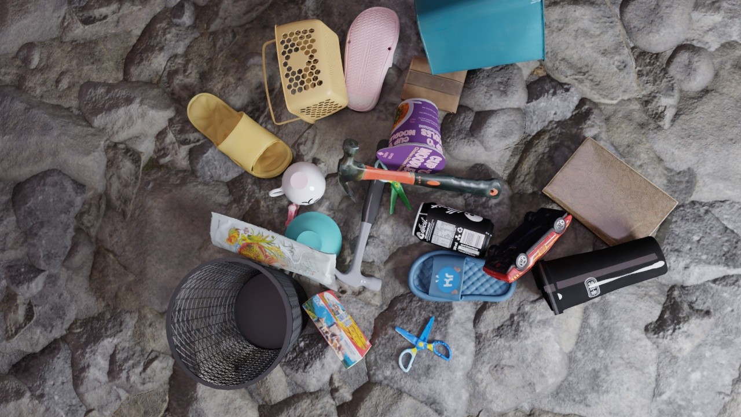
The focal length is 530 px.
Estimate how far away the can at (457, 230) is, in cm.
104.6
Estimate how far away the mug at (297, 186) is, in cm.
109.9
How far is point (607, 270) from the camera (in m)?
0.93
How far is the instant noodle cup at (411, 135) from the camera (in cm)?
105.4
